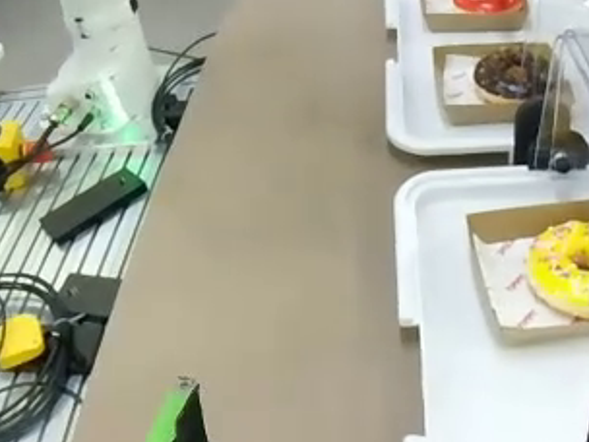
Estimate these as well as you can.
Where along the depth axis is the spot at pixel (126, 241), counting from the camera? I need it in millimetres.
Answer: About 903 mm.
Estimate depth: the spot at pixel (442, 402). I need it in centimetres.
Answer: Somewhere near 48.3 cm.
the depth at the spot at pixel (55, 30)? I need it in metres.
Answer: It's roughly 3.184 m from the lens.
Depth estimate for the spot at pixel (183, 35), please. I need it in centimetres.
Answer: About 279.0 cm.
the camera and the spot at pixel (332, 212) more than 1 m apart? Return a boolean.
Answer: false
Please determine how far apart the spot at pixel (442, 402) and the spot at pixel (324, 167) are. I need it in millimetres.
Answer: 307 mm
